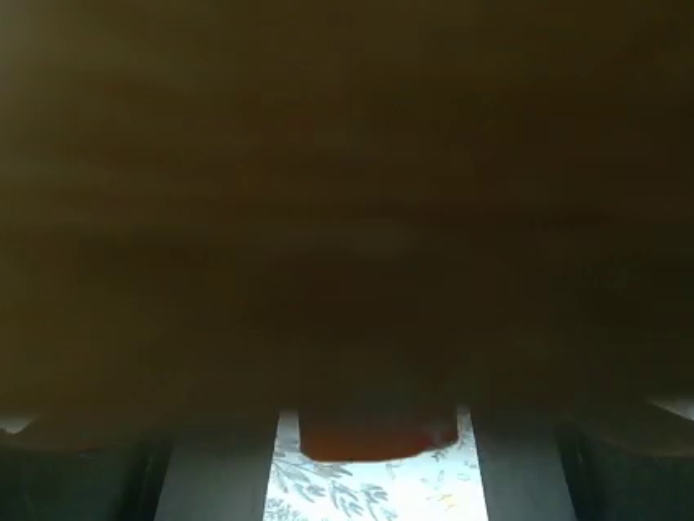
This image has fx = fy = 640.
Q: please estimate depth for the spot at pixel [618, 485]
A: 4.9 cm
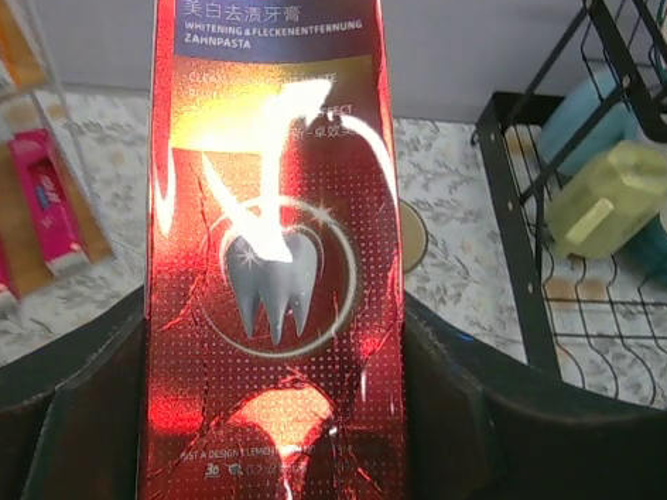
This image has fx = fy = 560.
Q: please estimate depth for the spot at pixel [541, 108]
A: 67.7 cm
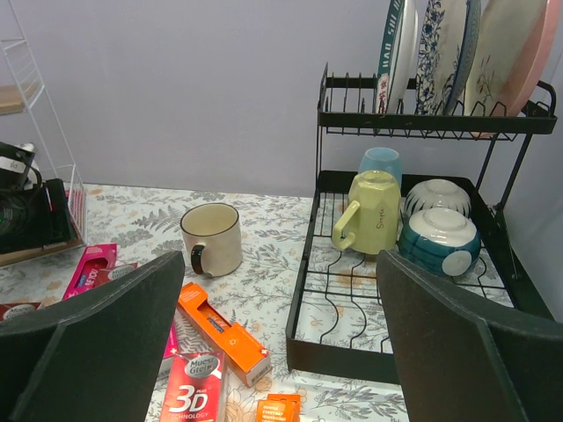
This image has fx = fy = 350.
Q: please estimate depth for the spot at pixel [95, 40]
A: 66.3 cm
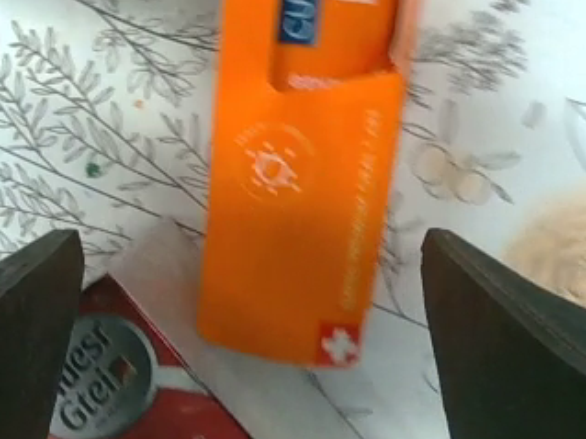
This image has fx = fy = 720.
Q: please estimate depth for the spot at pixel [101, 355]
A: 15.3 cm
